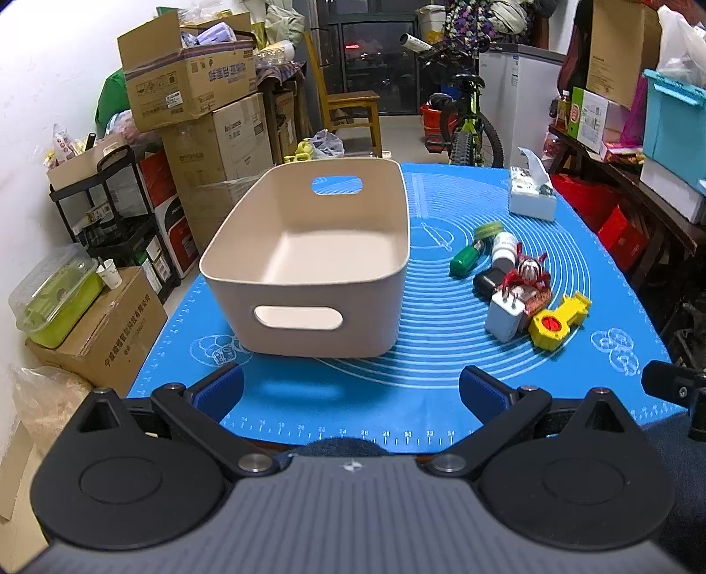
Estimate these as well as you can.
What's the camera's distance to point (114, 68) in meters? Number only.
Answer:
0.942
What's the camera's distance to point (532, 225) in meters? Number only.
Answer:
0.520
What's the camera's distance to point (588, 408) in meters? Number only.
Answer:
0.071
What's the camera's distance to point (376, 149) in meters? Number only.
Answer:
2.063
